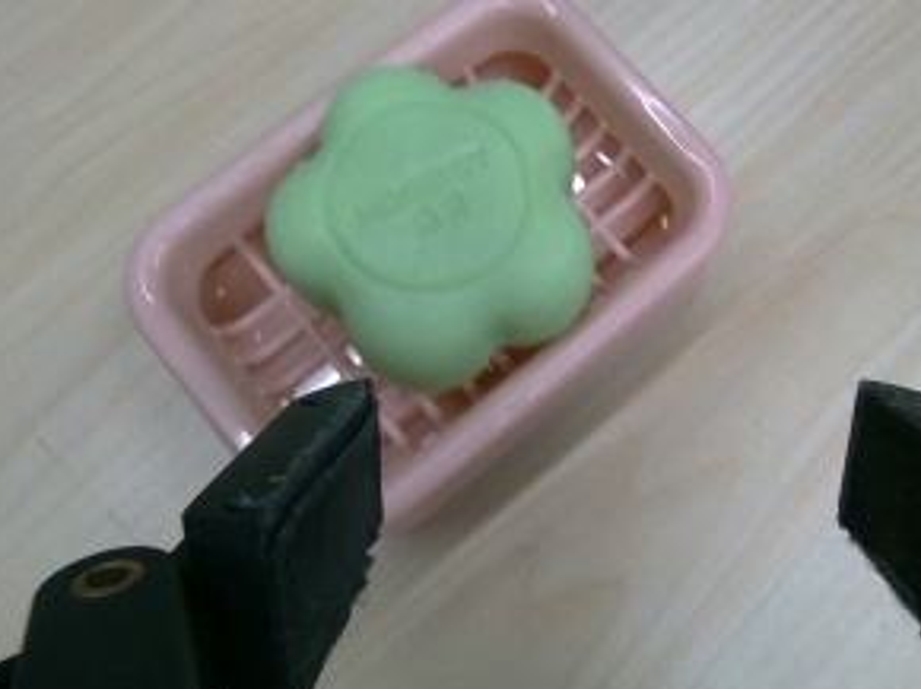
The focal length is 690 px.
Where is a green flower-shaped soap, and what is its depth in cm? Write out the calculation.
Pixel: (427, 239)
Opposite edges: (334, 109), (557, 331)
Apparent size = √((557 - 334)² + (331 - 109)²) = 315 px
True size ≈ 6.2 cm
Depth = focal length · true size / apparent size = 690 · 6.2 / 315 = 13.6 cm
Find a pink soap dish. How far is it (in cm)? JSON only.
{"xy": [252, 347], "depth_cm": 15.8}
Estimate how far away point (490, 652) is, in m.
0.16
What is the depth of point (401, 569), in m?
0.17
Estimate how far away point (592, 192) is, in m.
0.17
